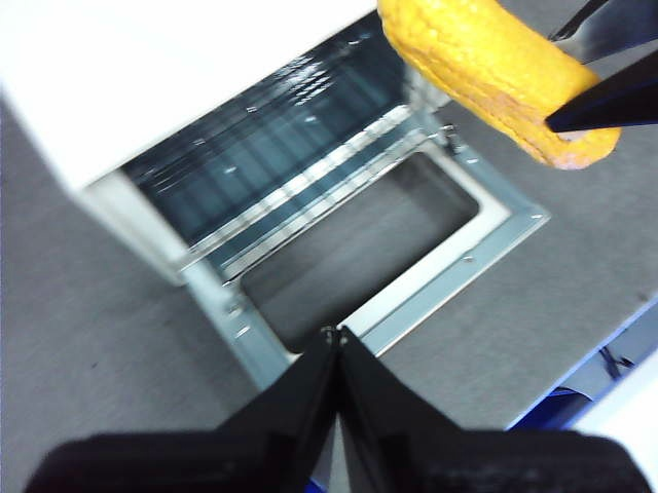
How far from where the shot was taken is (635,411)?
1.286 feet

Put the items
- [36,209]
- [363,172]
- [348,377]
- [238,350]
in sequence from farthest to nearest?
[36,209] > [363,172] > [238,350] > [348,377]

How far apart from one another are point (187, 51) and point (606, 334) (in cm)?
40.9

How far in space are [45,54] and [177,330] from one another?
24.8cm

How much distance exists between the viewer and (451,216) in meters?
0.473

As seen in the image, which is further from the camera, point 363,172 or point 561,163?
point 363,172

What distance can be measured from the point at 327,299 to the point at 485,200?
0.174 metres

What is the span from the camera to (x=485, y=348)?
16.45 inches

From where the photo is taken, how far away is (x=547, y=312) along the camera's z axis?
42.8 centimetres

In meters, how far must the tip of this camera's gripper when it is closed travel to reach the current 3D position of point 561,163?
0.111

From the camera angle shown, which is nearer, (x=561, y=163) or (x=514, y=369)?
(x=561, y=163)

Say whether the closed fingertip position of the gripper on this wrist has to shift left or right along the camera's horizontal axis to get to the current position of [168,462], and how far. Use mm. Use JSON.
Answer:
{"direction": "left", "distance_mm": 20}

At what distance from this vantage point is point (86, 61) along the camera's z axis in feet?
0.995

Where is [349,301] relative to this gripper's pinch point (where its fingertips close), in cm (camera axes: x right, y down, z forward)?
(1.1, 2.2, 32.0)

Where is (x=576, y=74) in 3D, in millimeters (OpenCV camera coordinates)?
(79, -57, 155)

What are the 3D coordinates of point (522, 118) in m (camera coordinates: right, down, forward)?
(0.065, -0.045, 0.164)

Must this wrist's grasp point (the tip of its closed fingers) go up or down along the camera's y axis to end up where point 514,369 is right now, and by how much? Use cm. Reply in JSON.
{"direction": "down", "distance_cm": 7.7}

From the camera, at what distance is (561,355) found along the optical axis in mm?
411

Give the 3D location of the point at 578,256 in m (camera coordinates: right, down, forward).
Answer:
(0.231, 0.009, 0.448)

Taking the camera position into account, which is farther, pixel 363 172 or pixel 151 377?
pixel 363 172

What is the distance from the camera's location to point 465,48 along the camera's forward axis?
0.499ft

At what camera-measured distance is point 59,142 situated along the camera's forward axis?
0.920 feet

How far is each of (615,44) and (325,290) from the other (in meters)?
0.316

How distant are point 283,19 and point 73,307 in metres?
0.336

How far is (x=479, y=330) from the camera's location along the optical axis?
425 mm

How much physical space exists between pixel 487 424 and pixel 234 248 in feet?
0.881

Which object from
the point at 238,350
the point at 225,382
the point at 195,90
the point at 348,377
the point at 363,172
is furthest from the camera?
the point at 363,172
